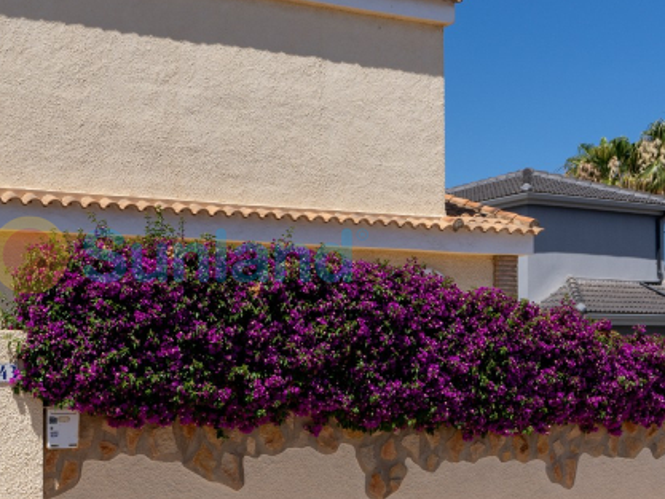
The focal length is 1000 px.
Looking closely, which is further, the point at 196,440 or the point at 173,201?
the point at 173,201

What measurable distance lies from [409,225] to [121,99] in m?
3.72

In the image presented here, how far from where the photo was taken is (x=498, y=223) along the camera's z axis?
43.1 feet

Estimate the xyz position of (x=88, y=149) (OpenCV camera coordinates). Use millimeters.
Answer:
(-2734, -1135, 11054)

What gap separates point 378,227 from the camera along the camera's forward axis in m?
12.1

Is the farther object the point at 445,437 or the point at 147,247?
the point at 445,437

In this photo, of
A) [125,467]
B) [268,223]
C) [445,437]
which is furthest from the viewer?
[268,223]

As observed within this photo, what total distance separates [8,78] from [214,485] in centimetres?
514

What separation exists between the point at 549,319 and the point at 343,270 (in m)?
2.43

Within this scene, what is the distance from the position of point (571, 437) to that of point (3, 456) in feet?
18.9

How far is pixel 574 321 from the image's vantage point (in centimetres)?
1031

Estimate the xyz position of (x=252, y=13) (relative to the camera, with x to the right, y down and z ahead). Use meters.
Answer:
(-0.99, -2.92, 12.46)

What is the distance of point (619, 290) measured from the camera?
24.9 metres

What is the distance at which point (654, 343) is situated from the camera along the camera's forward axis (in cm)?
1098

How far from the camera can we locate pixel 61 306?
7.48 meters

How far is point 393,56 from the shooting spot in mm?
13483

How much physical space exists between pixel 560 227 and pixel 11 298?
56.7ft

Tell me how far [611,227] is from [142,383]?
20.0 m

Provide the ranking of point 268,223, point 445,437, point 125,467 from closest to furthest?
1. point 125,467
2. point 445,437
3. point 268,223

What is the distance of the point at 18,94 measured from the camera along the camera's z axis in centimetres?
1063

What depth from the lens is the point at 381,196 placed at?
13115 millimetres

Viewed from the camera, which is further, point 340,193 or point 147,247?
point 340,193

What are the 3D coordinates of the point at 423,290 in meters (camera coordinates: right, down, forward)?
(0.80, 0.37, 9.26)
